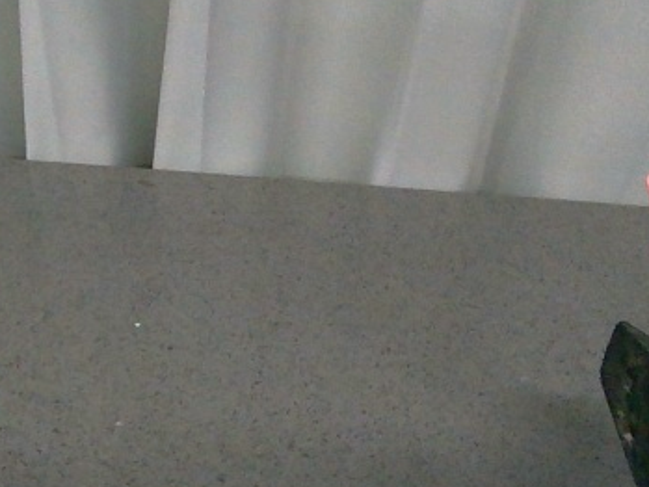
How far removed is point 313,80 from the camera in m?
0.632

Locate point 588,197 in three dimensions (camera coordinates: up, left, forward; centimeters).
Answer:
(4.2, -23.2, 69.6)

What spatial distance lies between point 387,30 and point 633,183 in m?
0.261

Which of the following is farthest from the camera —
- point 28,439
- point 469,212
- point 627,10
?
point 469,212

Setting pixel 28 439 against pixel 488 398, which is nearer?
pixel 28 439

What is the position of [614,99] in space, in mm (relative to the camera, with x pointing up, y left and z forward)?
(119, -234, 636)

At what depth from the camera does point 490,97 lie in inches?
24.97

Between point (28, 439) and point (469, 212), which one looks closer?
point (28, 439)

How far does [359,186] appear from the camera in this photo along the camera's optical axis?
0.676 m

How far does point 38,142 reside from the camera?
0.648 m

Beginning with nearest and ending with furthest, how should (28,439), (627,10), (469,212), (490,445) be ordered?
(28,439)
(490,445)
(627,10)
(469,212)

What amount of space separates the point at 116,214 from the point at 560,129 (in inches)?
15.07

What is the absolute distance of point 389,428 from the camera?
44.6 centimetres

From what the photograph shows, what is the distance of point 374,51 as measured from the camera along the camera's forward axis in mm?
618

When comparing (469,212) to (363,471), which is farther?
(469,212)

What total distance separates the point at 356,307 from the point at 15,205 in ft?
0.979

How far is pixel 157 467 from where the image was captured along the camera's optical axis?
1.319 ft

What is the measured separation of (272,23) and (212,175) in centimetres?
15.3

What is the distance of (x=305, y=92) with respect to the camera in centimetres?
63.9

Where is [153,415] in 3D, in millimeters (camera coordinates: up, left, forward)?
(-101, 100, 432)

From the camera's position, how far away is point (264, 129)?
0.650 meters

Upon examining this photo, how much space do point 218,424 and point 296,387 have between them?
0.186 feet

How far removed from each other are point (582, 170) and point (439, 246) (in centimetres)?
16.3
